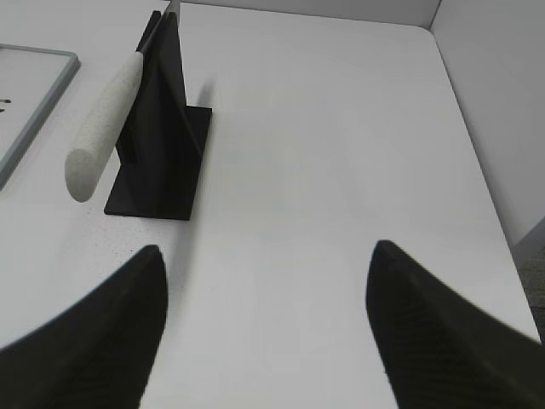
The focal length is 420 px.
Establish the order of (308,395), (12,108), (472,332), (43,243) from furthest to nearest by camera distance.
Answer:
(12,108), (43,243), (308,395), (472,332)

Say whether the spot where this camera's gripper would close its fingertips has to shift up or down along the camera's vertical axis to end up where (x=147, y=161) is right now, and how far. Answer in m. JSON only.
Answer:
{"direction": "up", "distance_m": 0.048}

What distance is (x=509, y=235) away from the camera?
0.425 m

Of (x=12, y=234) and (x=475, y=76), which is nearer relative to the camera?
(x=12, y=234)

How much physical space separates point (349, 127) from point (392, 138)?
0.169 ft

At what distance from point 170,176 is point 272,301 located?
0.524ft

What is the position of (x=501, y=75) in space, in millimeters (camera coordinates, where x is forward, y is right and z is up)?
(469, 252, 126)

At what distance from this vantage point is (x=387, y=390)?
0.312 m

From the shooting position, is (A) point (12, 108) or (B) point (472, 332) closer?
(B) point (472, 332)

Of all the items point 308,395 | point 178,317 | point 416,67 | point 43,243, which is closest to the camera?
point 308,395

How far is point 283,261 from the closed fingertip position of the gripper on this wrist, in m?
0.255

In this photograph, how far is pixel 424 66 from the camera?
1.920ft

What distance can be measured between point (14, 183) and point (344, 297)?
328 millimetres

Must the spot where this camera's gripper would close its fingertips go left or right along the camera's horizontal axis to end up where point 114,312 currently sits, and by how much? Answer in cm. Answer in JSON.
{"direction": "left", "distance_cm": 3.1}

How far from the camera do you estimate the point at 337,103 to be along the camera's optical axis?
520 mm

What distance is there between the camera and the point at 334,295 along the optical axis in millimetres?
357

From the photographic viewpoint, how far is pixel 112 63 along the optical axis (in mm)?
532

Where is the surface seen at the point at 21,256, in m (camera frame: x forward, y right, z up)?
(0.357, -0.214, -0.057)

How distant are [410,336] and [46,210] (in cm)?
38.0

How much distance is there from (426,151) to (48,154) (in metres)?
0.408

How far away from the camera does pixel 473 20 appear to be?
0.537 metres

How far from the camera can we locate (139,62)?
0.318 m

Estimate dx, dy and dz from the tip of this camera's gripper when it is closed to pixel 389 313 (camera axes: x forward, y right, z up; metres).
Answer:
(-0.016, 0.030, -0.006)

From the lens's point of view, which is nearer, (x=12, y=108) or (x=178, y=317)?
(x=178, y=317)

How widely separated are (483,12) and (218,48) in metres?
0.338

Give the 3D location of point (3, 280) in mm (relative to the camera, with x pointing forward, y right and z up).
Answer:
(342, -220, -75)

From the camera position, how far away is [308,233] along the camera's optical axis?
39.4 cm
